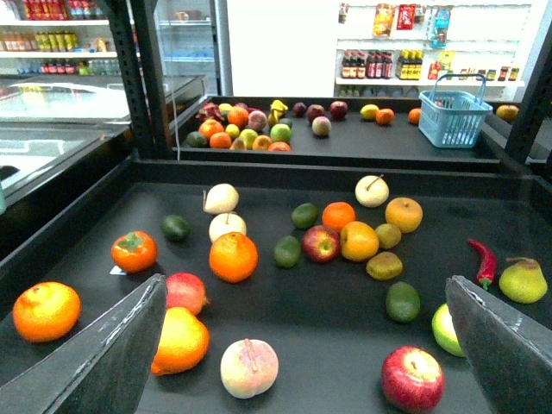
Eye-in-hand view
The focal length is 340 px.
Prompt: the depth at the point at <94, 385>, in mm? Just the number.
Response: 67

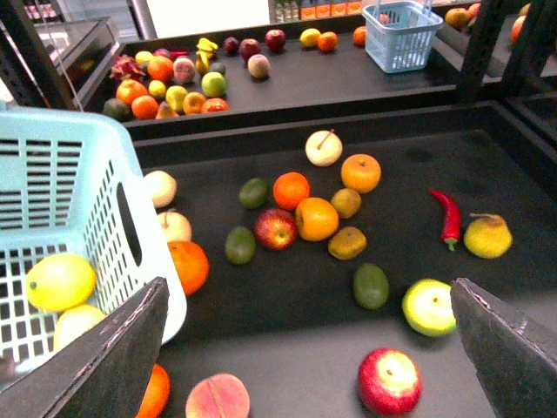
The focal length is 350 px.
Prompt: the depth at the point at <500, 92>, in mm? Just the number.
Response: 892

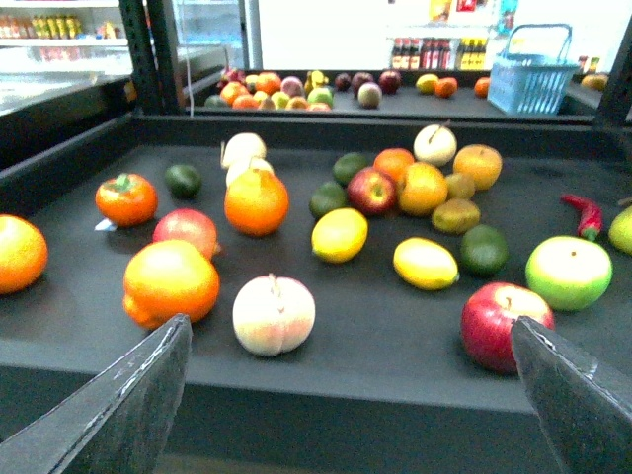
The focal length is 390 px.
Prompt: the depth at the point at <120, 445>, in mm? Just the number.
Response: 70

